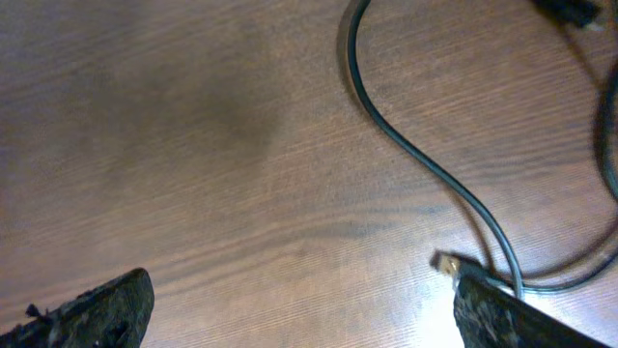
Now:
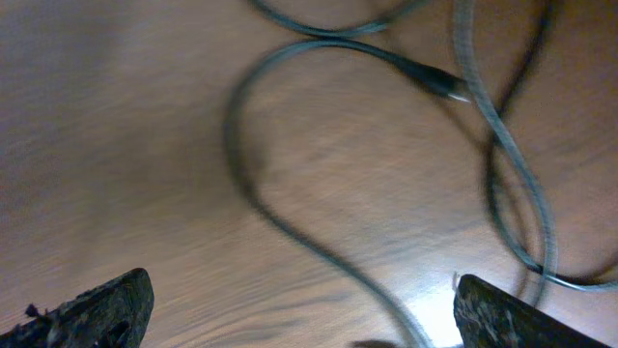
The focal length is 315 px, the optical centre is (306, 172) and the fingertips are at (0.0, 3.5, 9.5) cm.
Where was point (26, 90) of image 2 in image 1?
out of view
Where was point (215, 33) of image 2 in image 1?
out of view
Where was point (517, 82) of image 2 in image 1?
out of view
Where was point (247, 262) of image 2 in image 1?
[351, 165]
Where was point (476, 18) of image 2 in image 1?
out of view
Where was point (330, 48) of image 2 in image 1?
out of view
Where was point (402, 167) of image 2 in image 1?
[513, 96]
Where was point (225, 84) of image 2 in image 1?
out of view
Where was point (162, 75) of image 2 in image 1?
out of view
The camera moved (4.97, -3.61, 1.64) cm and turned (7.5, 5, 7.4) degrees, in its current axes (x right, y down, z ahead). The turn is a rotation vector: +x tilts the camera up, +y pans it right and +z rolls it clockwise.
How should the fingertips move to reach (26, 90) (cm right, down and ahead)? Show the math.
Match in image 1: out of view, so can't triangulate
Depth by eye: about 20.9 cm
Right of the camera: about -18.8 cm
Down from the camera: about -5.6 cm
Offset = (right, down, depth) - fingertips = (-18.8, -5.6, 20.9) - (0.0, 3.5, 9.5) = (-18.8, -9.1, 11.4) cm
Between the fingers? no
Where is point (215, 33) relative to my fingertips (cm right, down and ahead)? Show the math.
Match in image 1: out of view, so can't triangulate
Depth by eye: about 21.8 cm
Right of the camera: about -6.3 cm
Down from the camera: about -9.8 cm
Offset = (right, down, depth) - fingertips = (-6.3, -9.8, 21.8) - (0.0, 3.5, 9.5) = (-6.3, -13.3, 12.3) cm
Between the fingers? no
